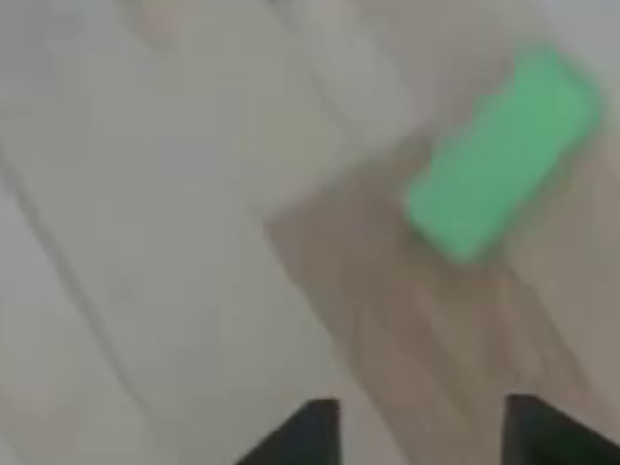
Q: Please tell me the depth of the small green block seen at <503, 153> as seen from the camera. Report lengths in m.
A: 0.20m.
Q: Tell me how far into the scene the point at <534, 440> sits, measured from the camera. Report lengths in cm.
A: 9cm.
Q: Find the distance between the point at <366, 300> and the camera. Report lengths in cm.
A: 20cm.
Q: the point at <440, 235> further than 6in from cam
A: Yes.
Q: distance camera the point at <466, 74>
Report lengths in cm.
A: 21cm.
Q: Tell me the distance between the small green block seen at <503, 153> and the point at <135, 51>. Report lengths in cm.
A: 9cm.
